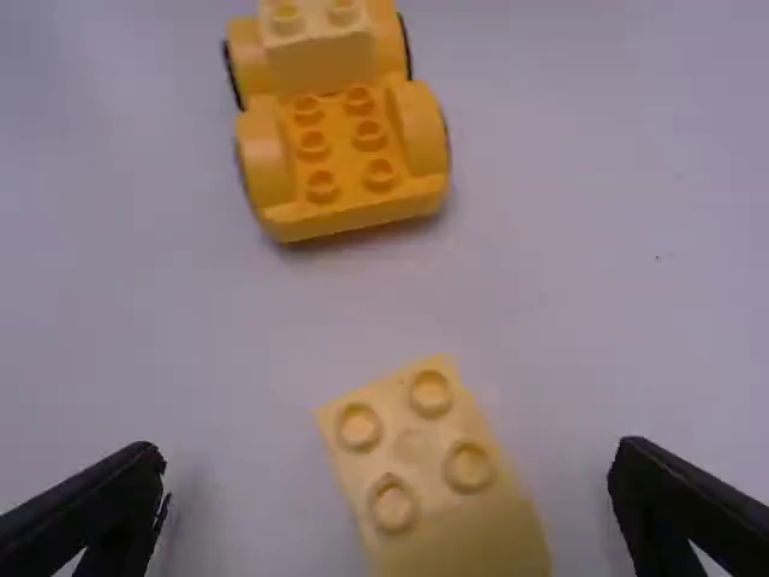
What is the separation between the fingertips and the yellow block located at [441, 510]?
0.5 in.

